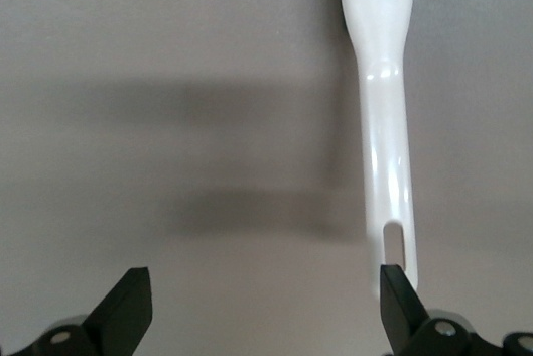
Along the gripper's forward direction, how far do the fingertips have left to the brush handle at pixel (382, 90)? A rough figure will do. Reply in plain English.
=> Ignoring sideways offset, the brush handle at pixel (382, 90) is ahead of the fingertips along the approach axis by 0.04 m.
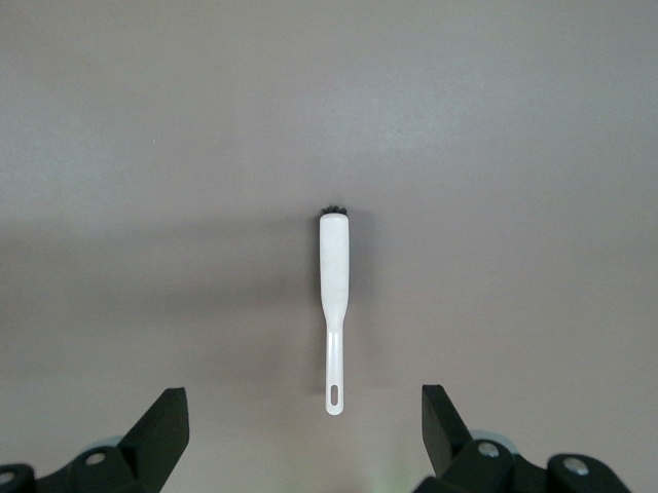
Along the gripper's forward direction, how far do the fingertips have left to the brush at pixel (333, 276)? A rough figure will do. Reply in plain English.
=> Ignoring sideways offset, the brush at pixel (333, 276) is ahead of the fingertips along the approach axis by 0.38 m.
